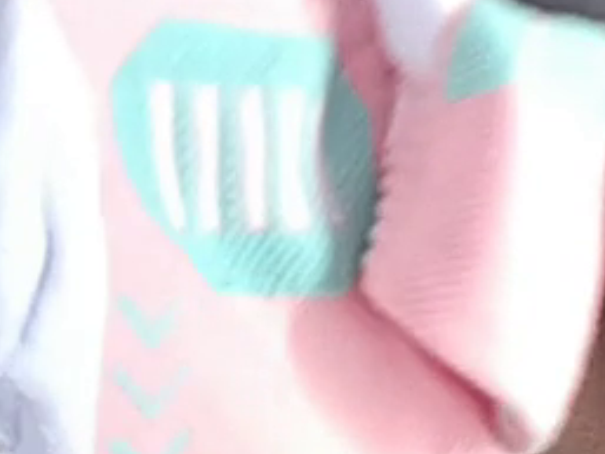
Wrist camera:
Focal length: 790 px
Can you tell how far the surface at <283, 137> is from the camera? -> ~5.2in
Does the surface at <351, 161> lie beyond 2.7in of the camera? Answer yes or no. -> yes
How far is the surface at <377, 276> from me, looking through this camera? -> ~5.2in
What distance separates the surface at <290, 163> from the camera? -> ~5.3in
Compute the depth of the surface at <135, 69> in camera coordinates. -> ~4.7in
